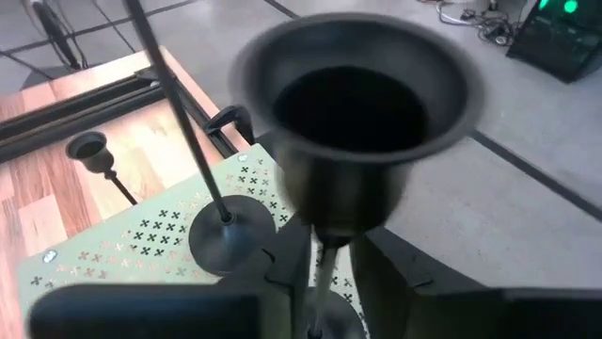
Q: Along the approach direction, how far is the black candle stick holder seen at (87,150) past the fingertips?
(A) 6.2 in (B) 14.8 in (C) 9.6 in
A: A
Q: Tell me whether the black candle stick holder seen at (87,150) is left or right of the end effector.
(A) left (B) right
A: A
